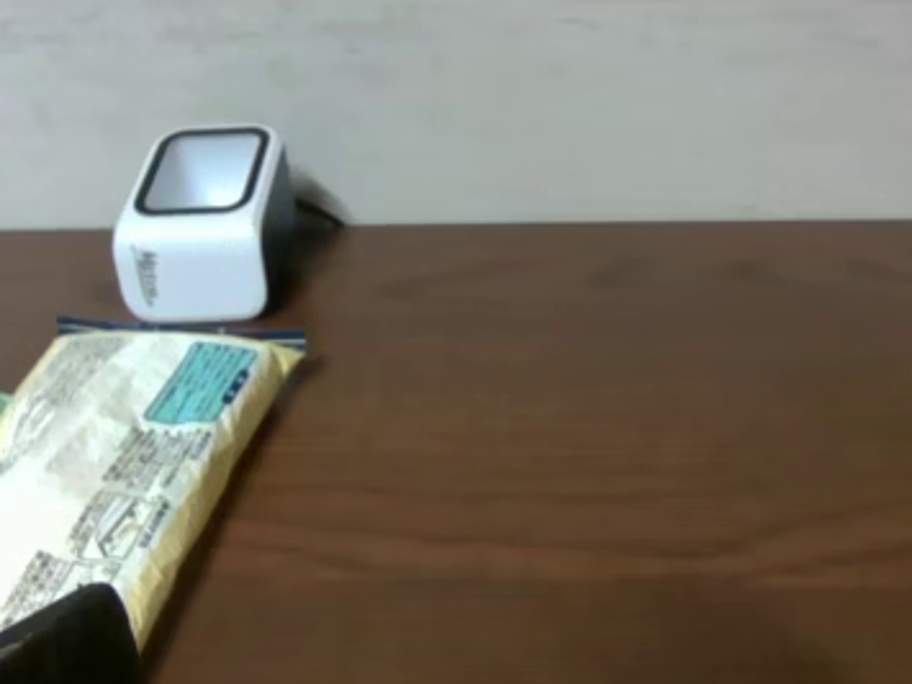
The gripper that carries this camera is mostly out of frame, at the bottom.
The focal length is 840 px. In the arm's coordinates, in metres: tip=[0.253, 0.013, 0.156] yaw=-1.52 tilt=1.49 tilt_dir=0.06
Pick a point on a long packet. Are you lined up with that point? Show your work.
Long packet: at (78, 507)
Spot straight below the gripper: below the picture
Offset right in the picture ~ -0.186 m
Offset up in the picture ~ 0.181 m
Picture right, in the arm's axes = (cos(yaw), sin(yaw)) = (cos(-1.52), sin(-1.52)) = (0.051, -0.999)
Picture up, in the arm's axes = (-sin(yaw), cos(yaw)) = (0.999, 0.051)
Move = offset right * picture right + offset up * picture up = -0.186 * (0.051, -0.999) + 0.181 * (0.999, 0.051) = (0.171, 0.195) m
Target = tip + move = (0.253, 0.013) + (0.171, 0.195) = (0.424, 0.208) m
Length of the move = sqrt(0.171**2 + 0.195**2) = 0.259 m
Lined up (within 0.02 m)? 0.259 >= 0.02, so no
